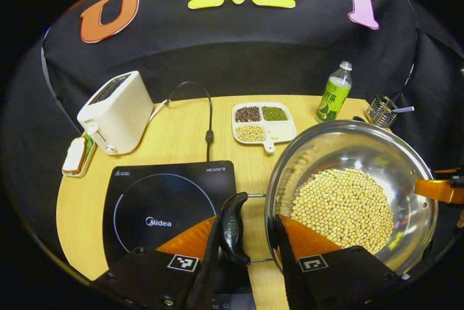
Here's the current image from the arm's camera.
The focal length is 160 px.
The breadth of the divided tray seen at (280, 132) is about 14.8cm.
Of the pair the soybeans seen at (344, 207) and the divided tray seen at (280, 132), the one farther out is the divided tray.
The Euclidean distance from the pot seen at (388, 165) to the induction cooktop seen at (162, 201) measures 37.7cm.
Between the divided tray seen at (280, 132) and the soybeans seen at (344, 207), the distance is 23.4cm.
